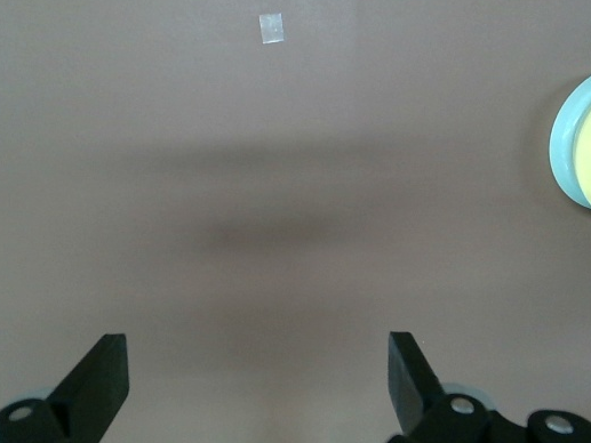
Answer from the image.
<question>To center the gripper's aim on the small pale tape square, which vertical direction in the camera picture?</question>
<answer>Nudge it up.</answer>
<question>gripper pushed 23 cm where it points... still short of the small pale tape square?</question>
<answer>Yes</answer>
